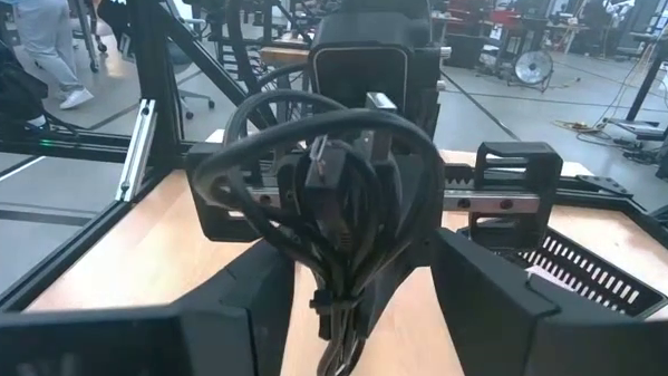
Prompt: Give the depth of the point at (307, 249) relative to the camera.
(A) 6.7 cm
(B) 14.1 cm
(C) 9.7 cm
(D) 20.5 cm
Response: C

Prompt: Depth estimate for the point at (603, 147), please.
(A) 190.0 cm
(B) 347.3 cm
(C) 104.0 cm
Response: B

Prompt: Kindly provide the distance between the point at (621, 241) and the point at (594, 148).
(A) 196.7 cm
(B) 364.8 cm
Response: B

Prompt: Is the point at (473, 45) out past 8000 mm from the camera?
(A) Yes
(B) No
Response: B

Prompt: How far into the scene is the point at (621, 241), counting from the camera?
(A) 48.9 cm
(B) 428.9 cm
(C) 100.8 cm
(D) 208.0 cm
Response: A

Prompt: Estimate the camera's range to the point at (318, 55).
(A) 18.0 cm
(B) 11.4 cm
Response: A

